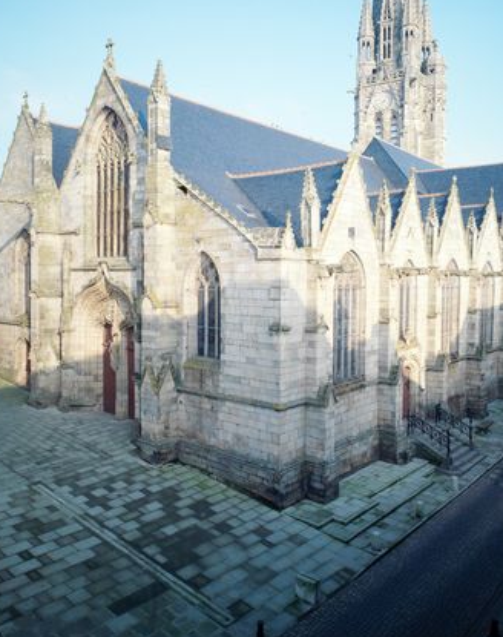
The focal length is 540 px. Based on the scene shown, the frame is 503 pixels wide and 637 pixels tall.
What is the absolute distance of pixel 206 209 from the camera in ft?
61.1

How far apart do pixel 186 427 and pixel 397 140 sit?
3742 centimetres

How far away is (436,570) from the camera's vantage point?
1434 cm

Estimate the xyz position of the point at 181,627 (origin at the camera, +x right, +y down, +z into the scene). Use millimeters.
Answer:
(-1420, 6304, 12136)

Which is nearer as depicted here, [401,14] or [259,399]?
[259,399]

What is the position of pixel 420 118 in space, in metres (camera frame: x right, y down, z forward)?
(15.38, -18.10, 47.10)

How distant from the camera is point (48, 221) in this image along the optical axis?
956 inches

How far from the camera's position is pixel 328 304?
59.1ft

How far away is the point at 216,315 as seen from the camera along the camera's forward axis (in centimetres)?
1884

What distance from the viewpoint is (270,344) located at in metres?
17.0

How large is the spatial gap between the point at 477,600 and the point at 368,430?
7865 mm

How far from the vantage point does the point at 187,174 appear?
20.3 meters

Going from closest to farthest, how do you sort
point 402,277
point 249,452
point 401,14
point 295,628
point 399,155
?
point 295,628, point 249,452, point 402,277, point 399,155, point 401,14

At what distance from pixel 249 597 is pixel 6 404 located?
722 inches

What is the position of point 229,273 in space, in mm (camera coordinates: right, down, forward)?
(-727, -1520, 18051)

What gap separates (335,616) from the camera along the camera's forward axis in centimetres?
1258

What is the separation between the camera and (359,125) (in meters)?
48.9

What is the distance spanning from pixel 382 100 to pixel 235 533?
43088mm

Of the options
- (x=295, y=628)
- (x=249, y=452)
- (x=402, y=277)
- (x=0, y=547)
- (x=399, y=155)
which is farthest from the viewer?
(x=399, y=155)

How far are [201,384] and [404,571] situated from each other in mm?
8480

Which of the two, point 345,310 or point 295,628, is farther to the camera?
point 345,310

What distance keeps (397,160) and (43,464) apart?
24828mm

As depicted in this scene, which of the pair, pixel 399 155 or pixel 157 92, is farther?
pixel 399 155
